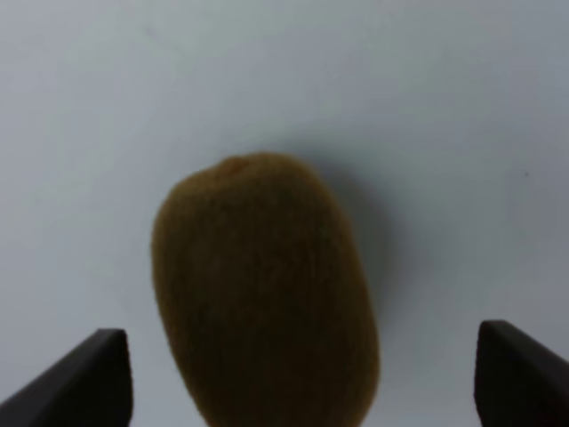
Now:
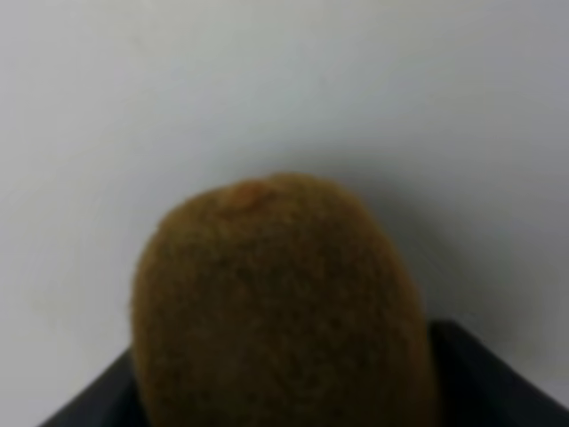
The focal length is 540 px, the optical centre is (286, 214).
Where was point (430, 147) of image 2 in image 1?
[384, 134]
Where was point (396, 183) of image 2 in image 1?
[360, 162]
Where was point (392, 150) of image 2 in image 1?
[356, 138]
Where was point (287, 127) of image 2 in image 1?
[278, 122]
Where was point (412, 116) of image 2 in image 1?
[369, 111]
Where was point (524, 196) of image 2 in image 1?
[454, 168]
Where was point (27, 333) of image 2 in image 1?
[76, 294]
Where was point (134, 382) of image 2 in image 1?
on the gripper
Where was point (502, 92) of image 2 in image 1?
[432, 92]
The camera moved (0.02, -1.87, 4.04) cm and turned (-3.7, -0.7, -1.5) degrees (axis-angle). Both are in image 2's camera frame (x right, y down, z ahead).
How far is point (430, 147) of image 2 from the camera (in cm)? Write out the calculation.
Same point in image 1: (384, 134)
Lens distortion: small
Without the rotation = (384, 134) rotated by (3.7, 0.7, 1.5) degrees = (395, 100)
Parallax in y = 100 − 147 = -47 px
Pixels from centre = 100 − 214 = -114 px
Depth = (focal length × move down − pixels from centre × move ahead) / parallax = (540 × (-1.87) − (-114) × 4.04) / (-47) = (-1009.8 − (-460.56)) / (-47) = -549.24 / (-47) = 11.7 cm
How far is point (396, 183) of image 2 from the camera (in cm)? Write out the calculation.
Same point in image 1: (360, 162)
Lens distortion: small
Without the rotation = (360, 162) rotated by (3.7, 0.7, 1.5) degrees = (369, 128)
Parallax in y = 128 − 183 = -55 px
Pixels from centre = 128 − 214 = -86 px
Depth = (focal length × move down − pixels from centre × move ahead) / parallax = (540 × (-1.87) − (-86) × 4.04) / (-55) = (-1009.8 − (-347.44)) / (-55) = -662.36 / (-55) = 12.0 cm
